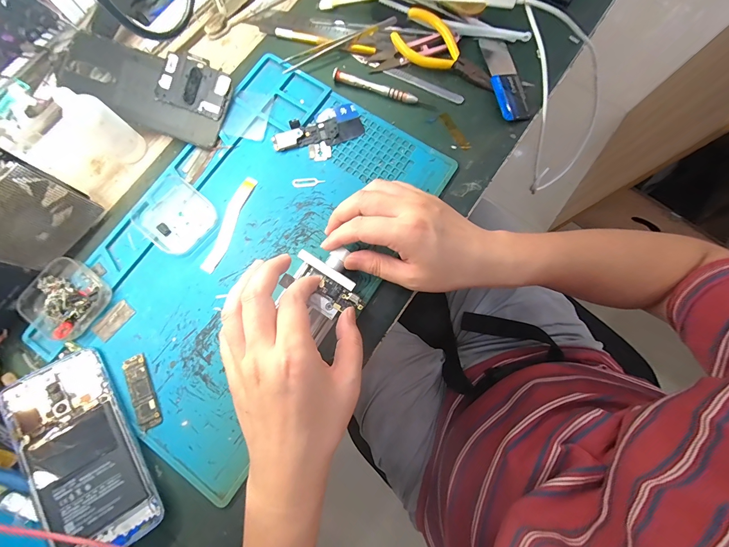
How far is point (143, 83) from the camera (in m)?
0.319
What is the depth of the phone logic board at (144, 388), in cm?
27.8
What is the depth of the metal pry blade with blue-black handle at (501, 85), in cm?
33.4
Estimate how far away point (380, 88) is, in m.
0.326
